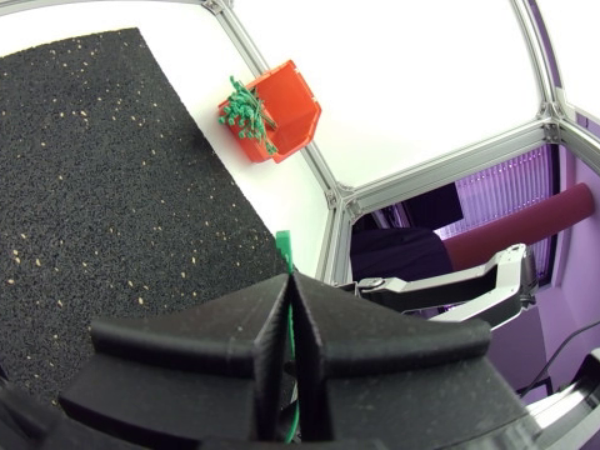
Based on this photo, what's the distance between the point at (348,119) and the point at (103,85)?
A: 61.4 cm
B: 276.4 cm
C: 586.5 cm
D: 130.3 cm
A

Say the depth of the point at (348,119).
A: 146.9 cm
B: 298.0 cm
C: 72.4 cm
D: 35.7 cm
C

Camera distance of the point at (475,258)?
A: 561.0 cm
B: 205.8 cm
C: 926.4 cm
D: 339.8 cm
B

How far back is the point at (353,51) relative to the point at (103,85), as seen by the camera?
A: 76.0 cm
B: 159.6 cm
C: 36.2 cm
C

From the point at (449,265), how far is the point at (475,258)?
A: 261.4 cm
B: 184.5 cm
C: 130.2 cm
C

